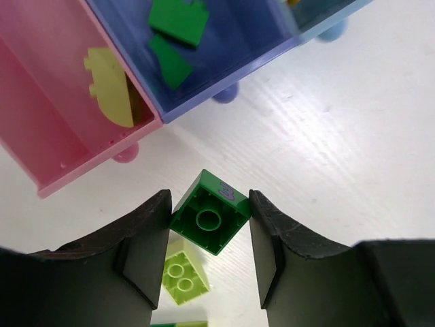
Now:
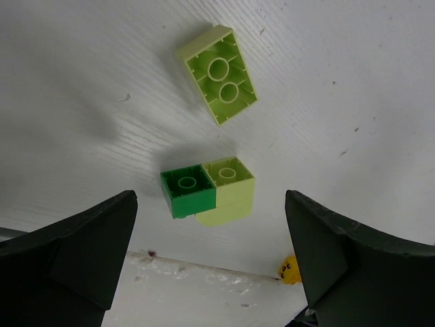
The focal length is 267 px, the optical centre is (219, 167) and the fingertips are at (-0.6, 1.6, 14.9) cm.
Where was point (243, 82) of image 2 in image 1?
[196, 279]
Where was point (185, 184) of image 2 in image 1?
out of view
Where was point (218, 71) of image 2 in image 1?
[176, 271]
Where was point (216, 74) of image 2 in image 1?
[174, 273]
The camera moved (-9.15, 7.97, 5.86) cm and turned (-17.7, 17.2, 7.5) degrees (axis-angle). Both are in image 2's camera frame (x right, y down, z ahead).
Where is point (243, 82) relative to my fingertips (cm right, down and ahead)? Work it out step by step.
Same point in image 1: (196, 279)
Lens distortion: small
Corrected for the turn = (196, 279) rotated by (17.7, -17.2, -7.5) degrees = (125, 202)
Disparity in y = 202 - 82 = 120 px
Pixels from centre = 202 - 167 = 35 px
Depth = (focal length * move down - pixels from centre * move ahead) / disparity = (267 * 7.97 - 35 * 5.86) / 120 = (2127.99 - 205.1) / 120 = 1922.89 / 120 = 16.0 cm
Right of the camera = (x - centre x) * depth / focal length = (243 - 219) * 16.0 / 267 = 1.4 cm
Down from the camera = (y - centre y) * depth / focal length = (82 - 167) * 16.0 / 267 = -5.1 cm
Offset = (right, down, depth) - fingertips = (1.4, -5.1, 16.0) - (-0.6, 1.6, 14.9) = (2.0, -6.7, 1.1) cm
Between the fingers? no
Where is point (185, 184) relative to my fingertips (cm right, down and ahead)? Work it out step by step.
Same point in image 1: out of view, so can't triangulate
Depth ~ 19.6 cm
Right of the camera = (x - centre x) * depth / focal length = (185 - 219) * 19.6 / 267 = -2.5 cm
Down from the camera = (y - centre y) * depth / focal length = (184 - 167) * 19.6 / 267 = 1.2 cm
Offset = (right, down, depth) - fingertips = (-2.5, 1.2, 19.6) - (-0.6, 1.6, 14.9) = (-1.9, -0.4, 4.7) cm
Between the fingers? no
